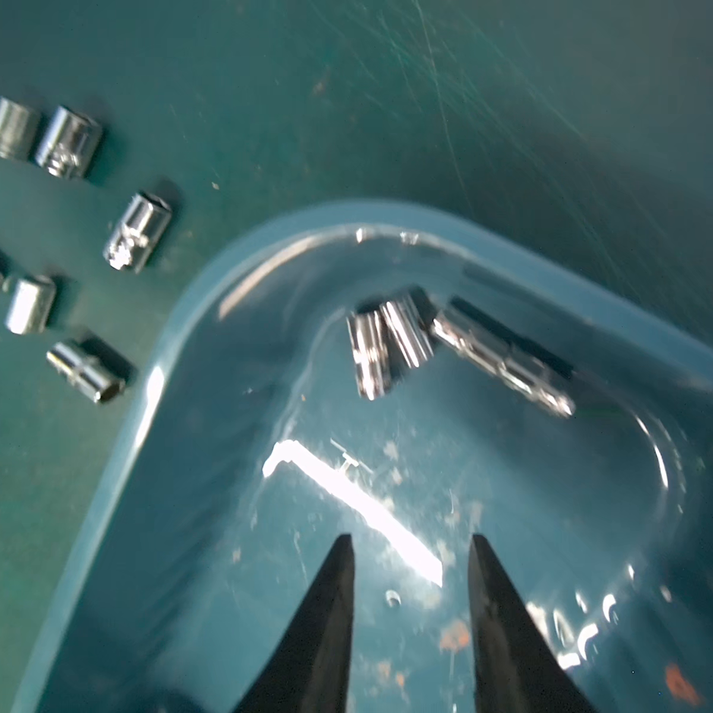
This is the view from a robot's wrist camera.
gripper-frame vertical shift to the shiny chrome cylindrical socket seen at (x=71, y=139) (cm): up 8.6
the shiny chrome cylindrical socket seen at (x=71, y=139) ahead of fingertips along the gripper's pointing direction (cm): 9.5
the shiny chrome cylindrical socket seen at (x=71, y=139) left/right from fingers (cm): left 11.9
